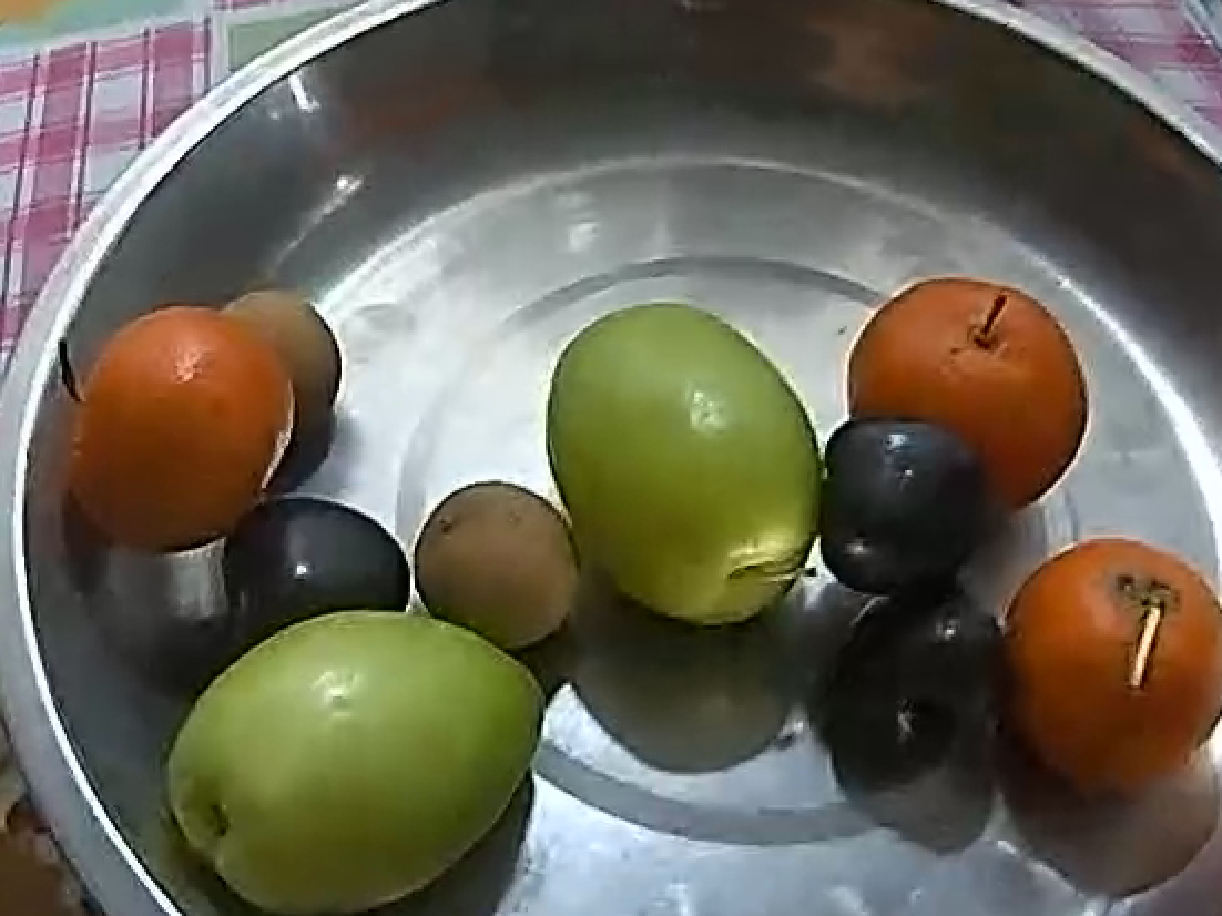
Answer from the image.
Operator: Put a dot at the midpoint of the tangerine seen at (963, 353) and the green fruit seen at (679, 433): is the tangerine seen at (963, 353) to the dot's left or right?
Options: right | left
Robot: right
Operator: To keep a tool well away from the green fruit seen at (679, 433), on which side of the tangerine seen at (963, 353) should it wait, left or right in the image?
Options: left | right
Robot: right
